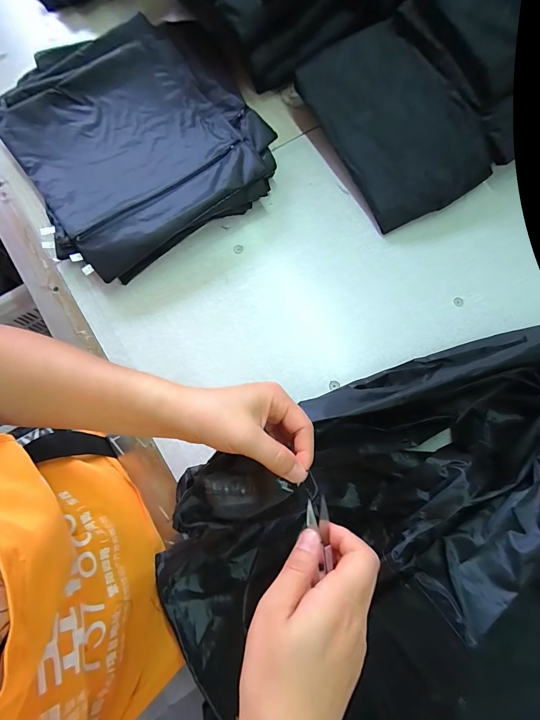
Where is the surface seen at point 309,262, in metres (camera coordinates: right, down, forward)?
(0.058, -0.143, 0.485)

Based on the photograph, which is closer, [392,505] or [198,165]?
[392,505]

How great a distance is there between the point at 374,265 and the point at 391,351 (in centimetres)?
13.2

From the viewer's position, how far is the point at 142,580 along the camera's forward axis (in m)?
0.316

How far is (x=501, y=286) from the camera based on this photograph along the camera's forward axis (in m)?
0.483

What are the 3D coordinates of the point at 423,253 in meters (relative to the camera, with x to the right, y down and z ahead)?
(0.226, -0.157, 0.490)

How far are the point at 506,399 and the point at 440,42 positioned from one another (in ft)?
1.720

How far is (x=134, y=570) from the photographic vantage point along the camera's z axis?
0.312m

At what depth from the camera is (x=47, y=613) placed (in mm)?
163

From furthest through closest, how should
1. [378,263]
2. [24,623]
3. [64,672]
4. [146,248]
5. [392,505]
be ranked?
[378,263] > [146,248] > [392,505] > [64,672] > [24,623]

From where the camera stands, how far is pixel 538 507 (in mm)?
354

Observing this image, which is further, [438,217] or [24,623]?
[438,217]

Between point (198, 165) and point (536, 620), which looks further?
point (198, 165)

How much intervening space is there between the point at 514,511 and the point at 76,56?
86.9 cm

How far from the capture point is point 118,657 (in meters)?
0.274

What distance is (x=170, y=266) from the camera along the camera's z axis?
0.475 metres

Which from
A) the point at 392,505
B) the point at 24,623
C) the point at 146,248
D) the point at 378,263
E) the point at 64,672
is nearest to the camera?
the point at 24,623

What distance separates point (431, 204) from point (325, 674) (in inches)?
21.84

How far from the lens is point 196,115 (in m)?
0.513

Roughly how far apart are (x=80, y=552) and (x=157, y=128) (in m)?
0.581

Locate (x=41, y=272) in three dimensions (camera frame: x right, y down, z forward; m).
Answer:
(-0.329, -0.126, 0.469)

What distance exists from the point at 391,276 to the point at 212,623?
1.578 ft

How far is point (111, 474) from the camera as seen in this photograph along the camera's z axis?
1.237 feet
